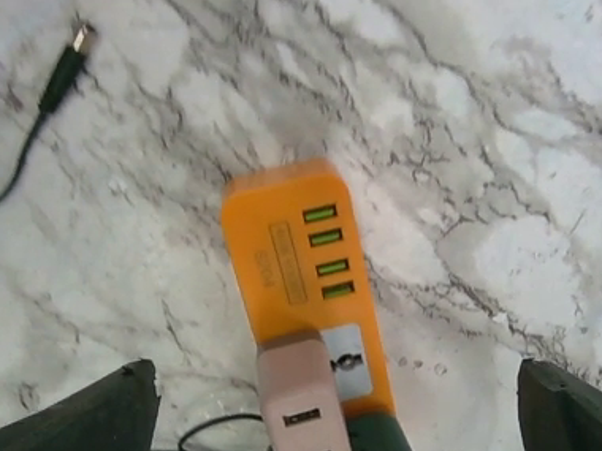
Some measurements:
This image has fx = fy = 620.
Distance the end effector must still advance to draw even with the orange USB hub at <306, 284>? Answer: 7.7 centimetres
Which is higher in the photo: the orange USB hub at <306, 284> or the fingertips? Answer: the orange USB hub at <306, 284>
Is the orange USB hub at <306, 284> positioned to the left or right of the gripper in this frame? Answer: left
